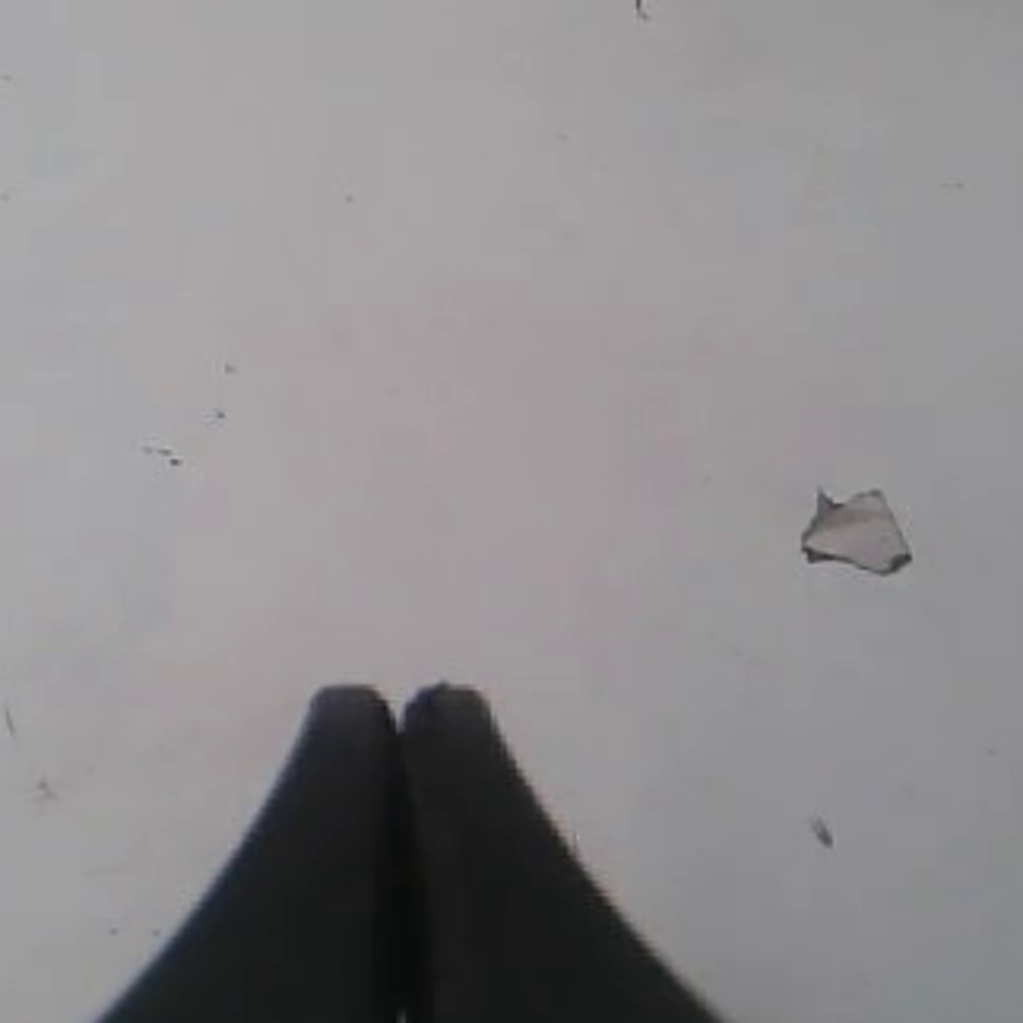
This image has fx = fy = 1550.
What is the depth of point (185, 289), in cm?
36.8
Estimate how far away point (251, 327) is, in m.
0.36
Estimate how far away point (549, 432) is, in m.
0.33
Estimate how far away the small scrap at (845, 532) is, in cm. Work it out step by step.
Physical span ≈ 2.0 cm
Opposite edges: (802, 532), (904, 532)
Apparent span = 904 − 802 = 102 px
Depth = focal length × physical span ÷ apparent span = 1550 × 2.0 ÷ 102 = 30.4 cm
